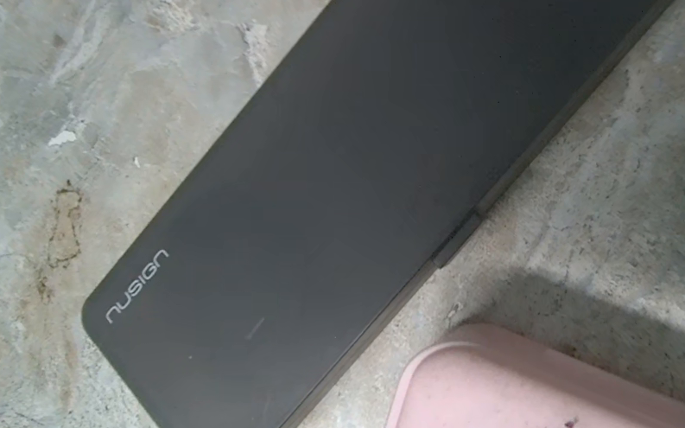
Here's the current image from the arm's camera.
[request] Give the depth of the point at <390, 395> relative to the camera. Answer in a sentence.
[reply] Looking through the camera, the point at <390, 395> is about 19.1cm away.
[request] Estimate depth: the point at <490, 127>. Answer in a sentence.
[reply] The point at <490, 127> is at a depth of 15.2cm.
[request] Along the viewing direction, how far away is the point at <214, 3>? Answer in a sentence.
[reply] The depth of the point at <214, 3> is 21.4cm.
